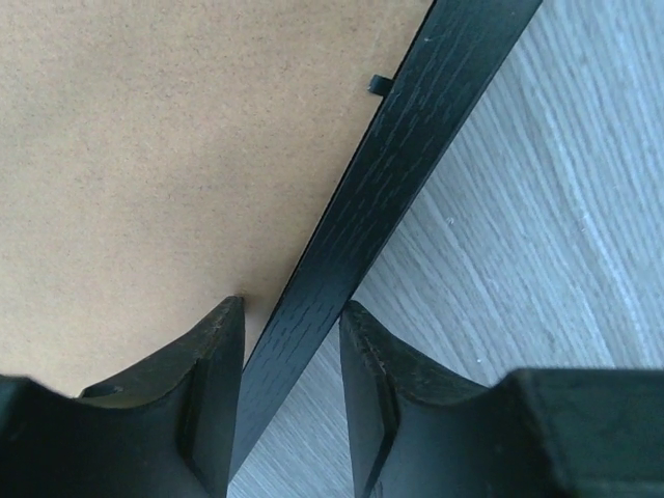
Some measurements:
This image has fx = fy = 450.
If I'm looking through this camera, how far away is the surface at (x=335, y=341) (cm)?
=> 17.5 cm
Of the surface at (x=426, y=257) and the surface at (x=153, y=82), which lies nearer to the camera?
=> the surface at (x=153, y=82)
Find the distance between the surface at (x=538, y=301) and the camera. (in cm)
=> 15.0 cm
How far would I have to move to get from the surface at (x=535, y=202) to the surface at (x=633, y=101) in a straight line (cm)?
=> 3.3 cm
